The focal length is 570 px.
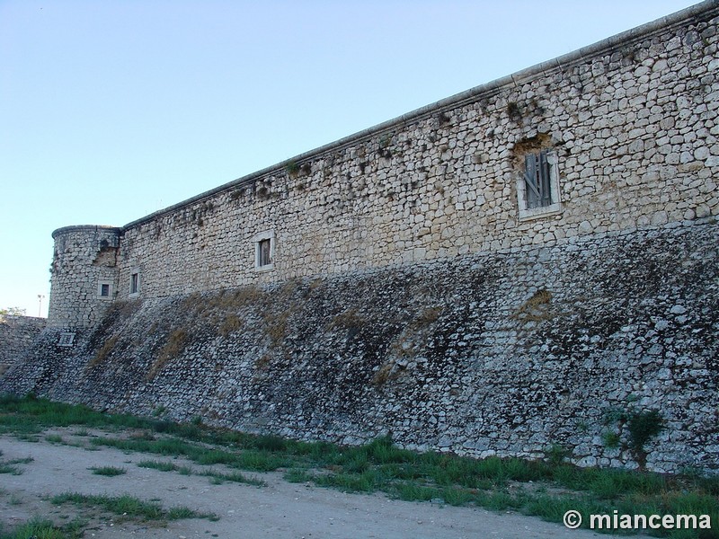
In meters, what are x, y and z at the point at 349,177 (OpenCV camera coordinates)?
(-0.26, -2.36, 14.57)

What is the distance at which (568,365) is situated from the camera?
28.8ft

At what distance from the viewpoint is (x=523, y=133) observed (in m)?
11.2

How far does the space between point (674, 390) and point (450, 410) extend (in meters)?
3.35

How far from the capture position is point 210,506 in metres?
6.58

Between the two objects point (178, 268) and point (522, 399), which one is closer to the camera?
point (522, 399)

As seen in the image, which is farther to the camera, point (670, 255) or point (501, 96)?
point (501, 96)

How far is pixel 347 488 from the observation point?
25.0ft

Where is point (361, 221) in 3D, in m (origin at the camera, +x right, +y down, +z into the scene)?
(0.06, -1.19, 14.03)

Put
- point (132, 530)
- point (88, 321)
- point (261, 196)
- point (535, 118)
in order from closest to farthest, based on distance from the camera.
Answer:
point (132, 530) < point (535, 118) < point (261, 196) < point (88, 321)

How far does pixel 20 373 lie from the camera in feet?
72.7

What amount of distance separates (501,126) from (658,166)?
10.4ft

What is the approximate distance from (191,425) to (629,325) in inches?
394

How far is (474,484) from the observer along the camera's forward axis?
749cm

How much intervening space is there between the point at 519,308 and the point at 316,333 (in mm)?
5017

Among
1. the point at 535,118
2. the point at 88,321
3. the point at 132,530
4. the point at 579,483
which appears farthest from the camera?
the point at 88,321

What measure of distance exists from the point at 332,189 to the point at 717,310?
944 cm

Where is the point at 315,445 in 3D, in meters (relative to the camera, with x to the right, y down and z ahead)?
(-0.80, 3.18, 10.28)

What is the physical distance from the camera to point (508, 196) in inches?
448

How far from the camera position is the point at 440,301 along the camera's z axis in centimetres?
1136

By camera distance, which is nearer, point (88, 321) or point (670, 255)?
point (670, 255)

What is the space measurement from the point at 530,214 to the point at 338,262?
5271mm

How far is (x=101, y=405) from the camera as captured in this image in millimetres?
17750
